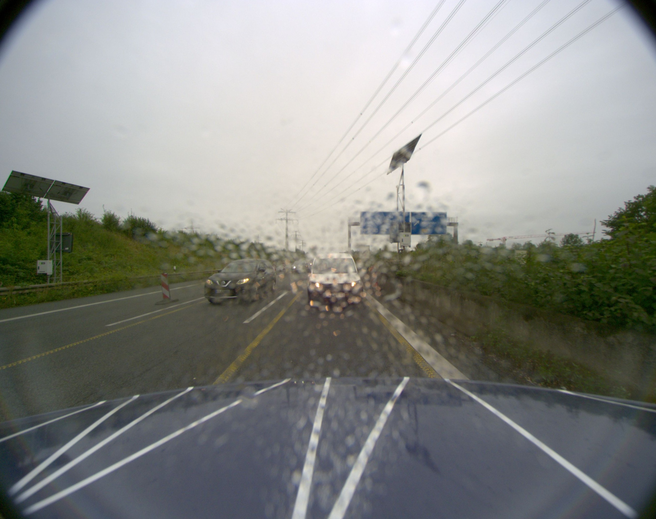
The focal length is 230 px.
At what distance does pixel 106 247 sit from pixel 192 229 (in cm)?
2525

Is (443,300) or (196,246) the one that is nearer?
(443,300)

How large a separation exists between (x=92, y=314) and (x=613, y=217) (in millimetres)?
49112

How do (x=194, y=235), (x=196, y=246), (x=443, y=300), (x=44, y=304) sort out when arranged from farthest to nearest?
(x=194, y=235), (x=196, y=246), (x=44, y=304), (x=443, y=300)

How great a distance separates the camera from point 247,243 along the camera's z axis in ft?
219

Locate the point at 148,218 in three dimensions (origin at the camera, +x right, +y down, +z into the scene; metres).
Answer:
(-23.02, -5.57, 29.32)

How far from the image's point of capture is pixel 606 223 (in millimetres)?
28898

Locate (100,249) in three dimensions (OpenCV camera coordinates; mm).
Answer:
(-19732, -1096, 19840)

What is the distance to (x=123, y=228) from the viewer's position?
2620 cm

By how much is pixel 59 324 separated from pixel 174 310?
9.15 ft

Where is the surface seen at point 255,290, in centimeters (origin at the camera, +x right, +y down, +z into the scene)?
(-285, 108, 891)

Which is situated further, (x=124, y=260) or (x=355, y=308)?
(x=124, y=260)

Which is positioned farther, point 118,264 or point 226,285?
point 118,264

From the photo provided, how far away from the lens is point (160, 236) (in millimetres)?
29913

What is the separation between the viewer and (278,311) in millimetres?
7576

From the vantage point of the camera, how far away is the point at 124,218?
29.3m

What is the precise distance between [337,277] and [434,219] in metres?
40.8

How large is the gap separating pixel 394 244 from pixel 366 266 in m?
4.72

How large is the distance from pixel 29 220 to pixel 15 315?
14808 mm

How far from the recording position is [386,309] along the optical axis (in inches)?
294

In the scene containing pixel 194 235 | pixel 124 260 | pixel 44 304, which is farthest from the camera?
pixel 194 235

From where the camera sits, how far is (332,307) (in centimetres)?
682

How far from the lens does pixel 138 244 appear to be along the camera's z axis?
26379 millimetres
